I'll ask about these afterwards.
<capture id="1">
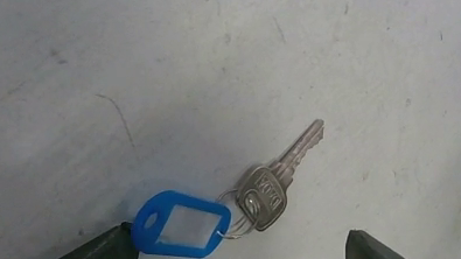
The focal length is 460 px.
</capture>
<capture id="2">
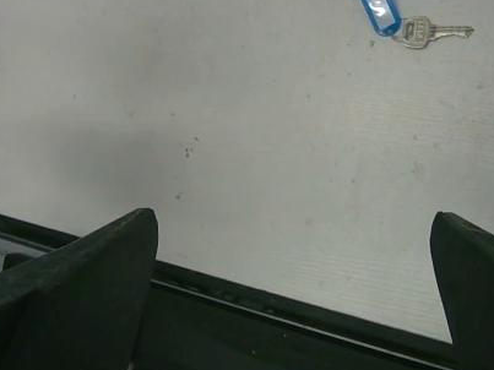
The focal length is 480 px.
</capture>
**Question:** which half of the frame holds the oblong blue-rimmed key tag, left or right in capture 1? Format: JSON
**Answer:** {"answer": "left"}

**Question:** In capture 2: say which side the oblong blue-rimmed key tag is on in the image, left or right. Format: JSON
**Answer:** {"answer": "right"}

